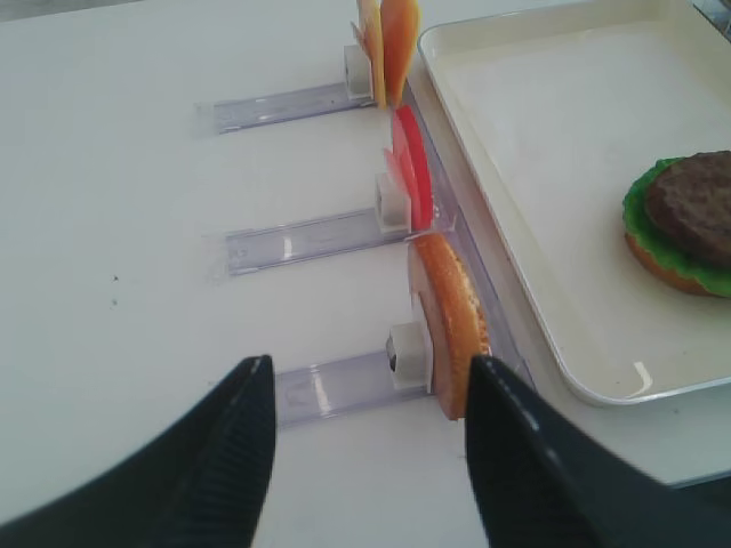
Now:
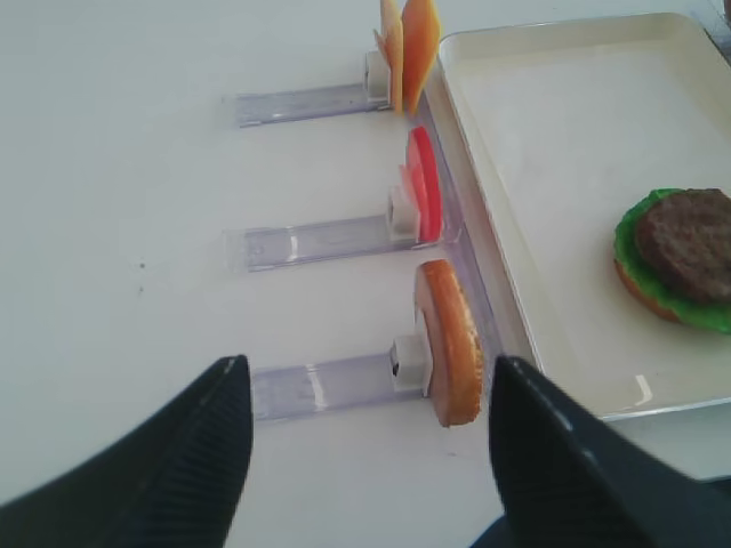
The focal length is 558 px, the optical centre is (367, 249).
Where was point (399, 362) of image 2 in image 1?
[396, 354]
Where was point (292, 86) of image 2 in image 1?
[272, 90]
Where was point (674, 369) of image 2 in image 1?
[704, 345]
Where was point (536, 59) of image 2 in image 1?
[521, 47]
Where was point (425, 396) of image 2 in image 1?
[429, 393]
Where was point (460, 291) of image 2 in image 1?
[457, 260]
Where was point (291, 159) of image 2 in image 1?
[273, 160]
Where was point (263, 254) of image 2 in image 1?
[246, 256]
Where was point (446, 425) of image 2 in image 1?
[453, 417]
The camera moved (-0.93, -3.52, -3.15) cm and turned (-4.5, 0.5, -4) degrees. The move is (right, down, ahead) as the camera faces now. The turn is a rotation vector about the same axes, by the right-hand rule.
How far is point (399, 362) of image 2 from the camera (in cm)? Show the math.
Same point in image 1: (396, 354)
Lens distortion: small
Without the rotation = (396, 354) rotated by (4.5, -0.5, 4) degrees = (385, 311)
Disparity in y = 311 - 362 = -51 px
Pixels from centre = 311 - 249 = 62 px
Depth = (focal length · move down - pixels from centre · move ahead) / disparity = (558 · (-3.52) - 62 · (-3.15)) / (-51) = (-1964.16 - (-195.3)) / (-51) = -1768.86 / (-51) = 34.7 cm
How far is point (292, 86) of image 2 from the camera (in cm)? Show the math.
Same point in image 1: (272, 90)
Lens distortion: small
Without the rotation = (272, 90) rotated by (4.5, -0.5, 4) degrees = (278, 35)
Disparity in y = 35 - 86 = -51 px
Pixels from centre = 35 - 249 = -214 px
Depth = (focal length · move down - pixels from centre · move ahead) / disparity = (558 · (-3.52) - (-214) · (-3.15)) / (-51) = (-1964.16 - 674.1) / (-51) = -2638.26 / (-51) = 51.7 cm
